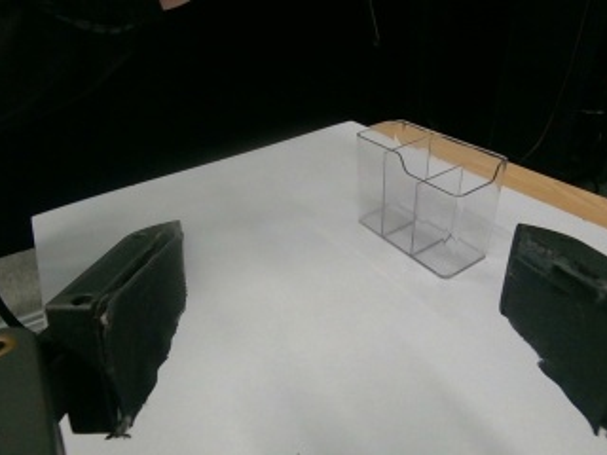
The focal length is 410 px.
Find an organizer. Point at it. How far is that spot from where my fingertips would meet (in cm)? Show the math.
Where the fingertips would meet: at (335, 251), depth ~ 11.2 cm
Organizer: at (422, 192), depth ~ 35.1 cm
Forward = object depth - fingertip depth = 35.1 - 11.2 = 23.9 cm
Right of the fingertips ~ 9.3 cm
Down from the fingertips ~ -3.6 cm
Total distance = sqrt(forward**2 + right**2 + down**2) = sqrt(23.9**2 + 9.3**2 + (-3.6)**2) = 25.9 cm
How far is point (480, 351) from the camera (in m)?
0.301
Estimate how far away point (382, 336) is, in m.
0.320
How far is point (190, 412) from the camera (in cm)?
27.8
